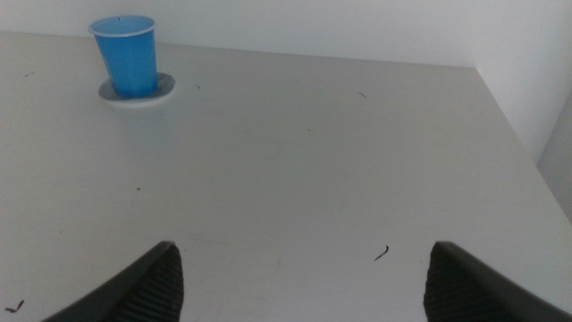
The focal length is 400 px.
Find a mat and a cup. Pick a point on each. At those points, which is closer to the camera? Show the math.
Mat: pixel (165, 86), depth ≈ 51.5 cm
Cup: pixel (127, 54), depth ≈ 45.0 cm
Compare the depths: 45.0 < 51.5
Closer: cup
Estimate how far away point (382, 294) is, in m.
0.27
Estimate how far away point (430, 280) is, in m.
0.12
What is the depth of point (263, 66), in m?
0.58
